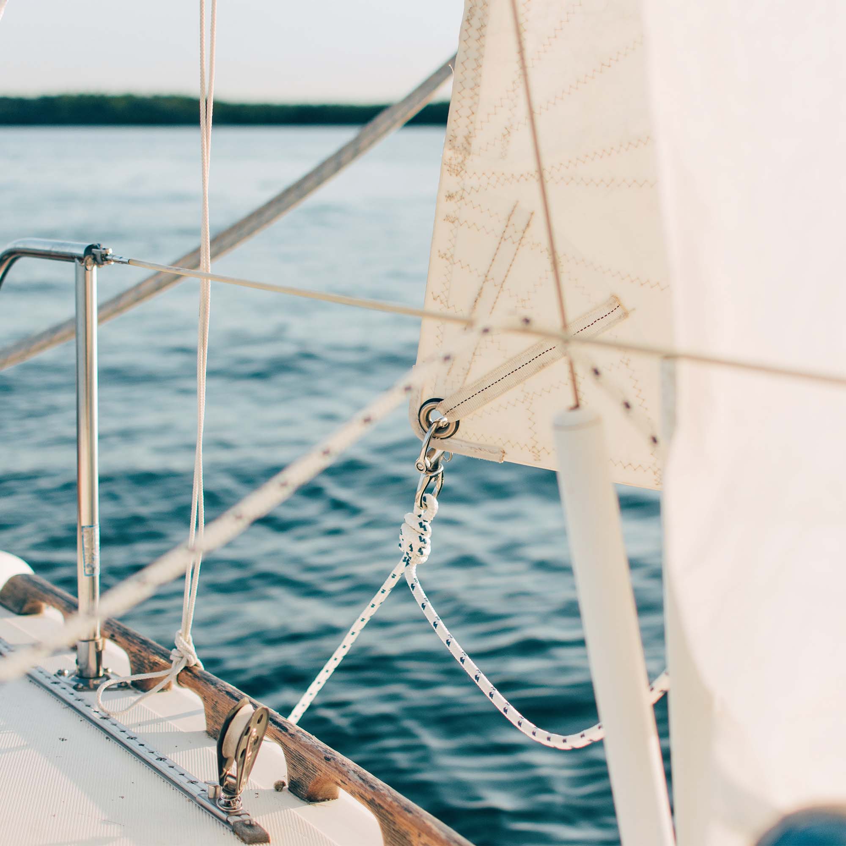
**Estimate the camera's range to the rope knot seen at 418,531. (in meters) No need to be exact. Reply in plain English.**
The range from the camera to the rope knot seen at 418,531 is 1.6 m.

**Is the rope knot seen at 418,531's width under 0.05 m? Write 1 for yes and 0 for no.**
1

